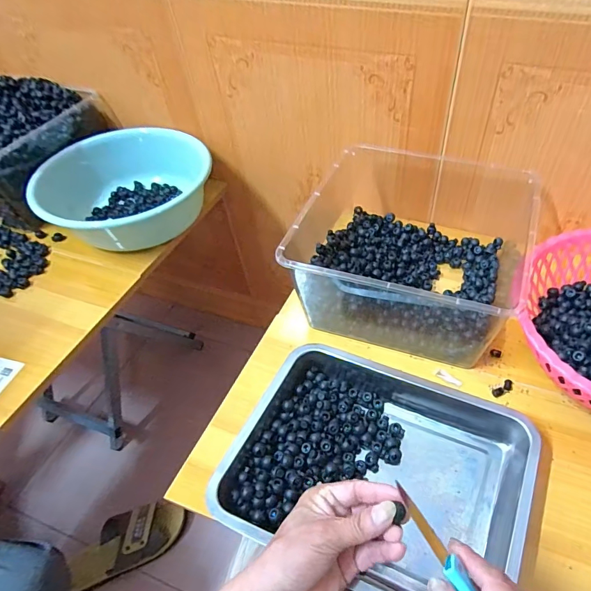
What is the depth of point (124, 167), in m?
0.708
